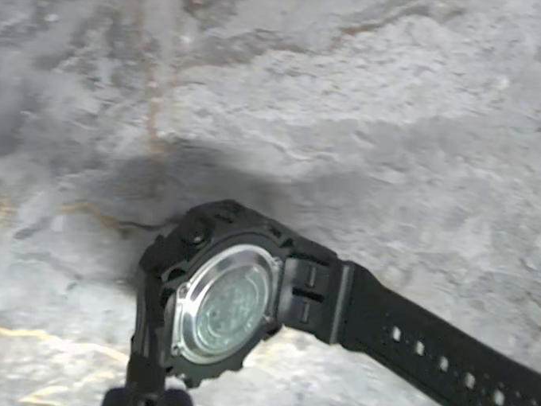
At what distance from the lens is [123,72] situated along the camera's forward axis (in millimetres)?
157

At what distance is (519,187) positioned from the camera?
0.229m

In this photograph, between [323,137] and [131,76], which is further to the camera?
[323,137]

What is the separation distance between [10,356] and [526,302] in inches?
7.70

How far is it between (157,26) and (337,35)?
0.062 m

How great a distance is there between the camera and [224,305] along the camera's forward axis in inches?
5.87

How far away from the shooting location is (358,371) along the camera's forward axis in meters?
0.219

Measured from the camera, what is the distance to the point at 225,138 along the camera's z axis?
176mm

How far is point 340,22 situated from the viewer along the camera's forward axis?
18.3 cm

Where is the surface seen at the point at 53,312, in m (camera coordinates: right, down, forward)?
(-0.070, 0.033, 0.166)

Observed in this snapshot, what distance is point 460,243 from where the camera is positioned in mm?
224

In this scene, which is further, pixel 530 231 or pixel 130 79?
pixel 530 231

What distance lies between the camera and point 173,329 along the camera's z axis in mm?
139

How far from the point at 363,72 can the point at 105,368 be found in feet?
0.418

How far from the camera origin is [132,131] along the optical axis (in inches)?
6.41

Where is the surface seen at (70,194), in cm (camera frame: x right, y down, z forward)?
(-6.3, -0.2, 16.0)

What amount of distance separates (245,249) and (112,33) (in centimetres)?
7.2

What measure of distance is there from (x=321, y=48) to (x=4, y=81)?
10.4cm

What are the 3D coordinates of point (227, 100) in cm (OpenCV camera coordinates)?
(-1.5, -3.2, 17.3)

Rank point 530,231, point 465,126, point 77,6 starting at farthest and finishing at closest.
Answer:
point 530,231 → point 465,126 → point 77,6

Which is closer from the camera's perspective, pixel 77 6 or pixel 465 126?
pixel 77 6

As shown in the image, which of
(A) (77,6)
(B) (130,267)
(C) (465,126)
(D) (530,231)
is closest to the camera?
(A) (77,6)
